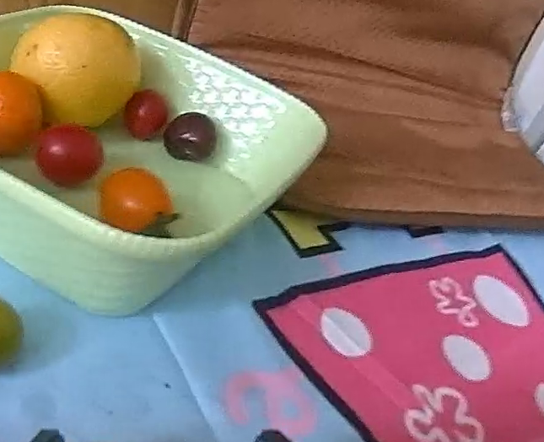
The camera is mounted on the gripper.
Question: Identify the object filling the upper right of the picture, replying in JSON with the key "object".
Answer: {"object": "brown cushion"}

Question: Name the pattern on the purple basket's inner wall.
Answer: The basket is light green, with a woven-look pattern.

Question: Which is nearer in depth, pixel (275, 307) or the brown padded seat cushion located at (372, 31)?
Answer: That would be pixel (275, 307).

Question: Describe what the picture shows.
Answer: A light green basket holding several round, fruit-like items sits on a blue and pink printed cloth, with a brown cushion behind it.

